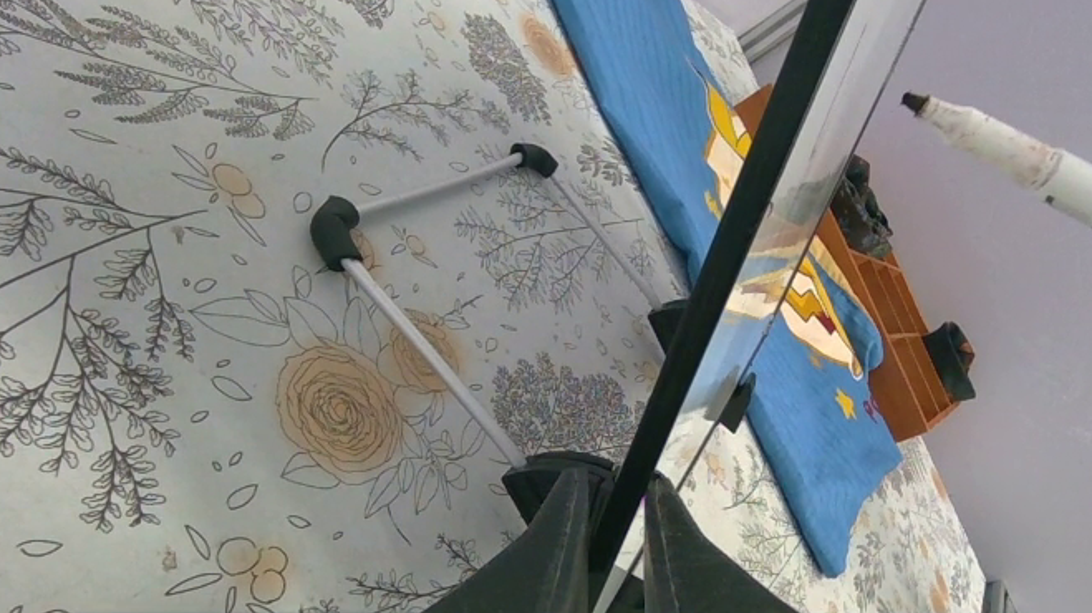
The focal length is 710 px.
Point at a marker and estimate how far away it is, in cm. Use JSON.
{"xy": [1074, 186], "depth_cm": 14.1}
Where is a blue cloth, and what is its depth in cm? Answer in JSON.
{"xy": [821, 429], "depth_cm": 48.4}
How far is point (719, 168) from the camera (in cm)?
55.6
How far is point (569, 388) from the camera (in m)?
0.294
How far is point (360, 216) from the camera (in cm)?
22.8
